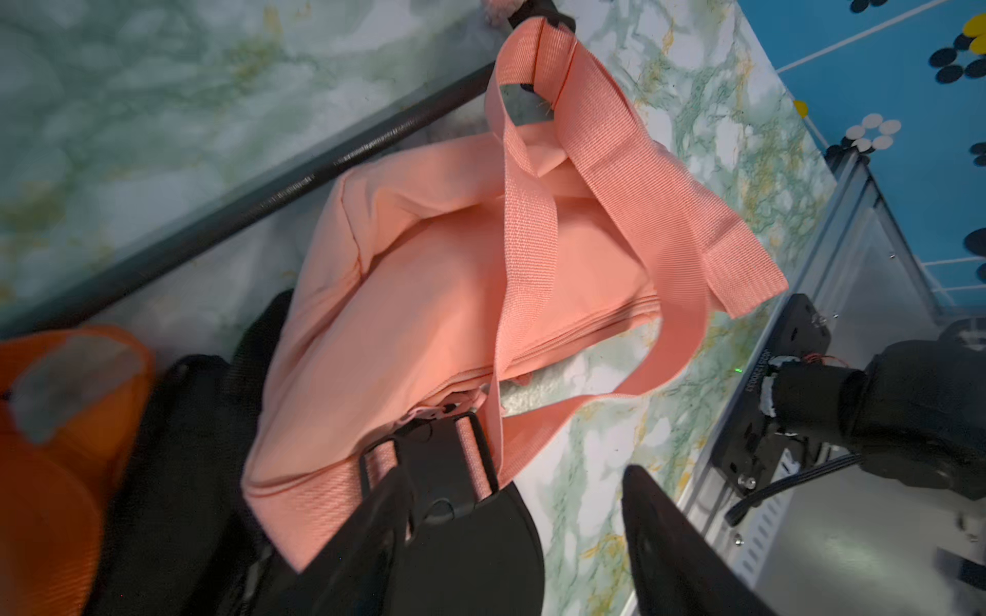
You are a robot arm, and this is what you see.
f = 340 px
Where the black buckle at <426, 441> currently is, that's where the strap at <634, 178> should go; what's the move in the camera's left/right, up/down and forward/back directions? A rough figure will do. 4 inches to the left, 5 inches down and 1 inch back
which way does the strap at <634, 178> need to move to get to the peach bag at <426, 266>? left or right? left
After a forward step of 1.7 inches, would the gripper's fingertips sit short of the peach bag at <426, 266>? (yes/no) yes
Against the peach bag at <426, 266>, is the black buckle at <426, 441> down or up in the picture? down
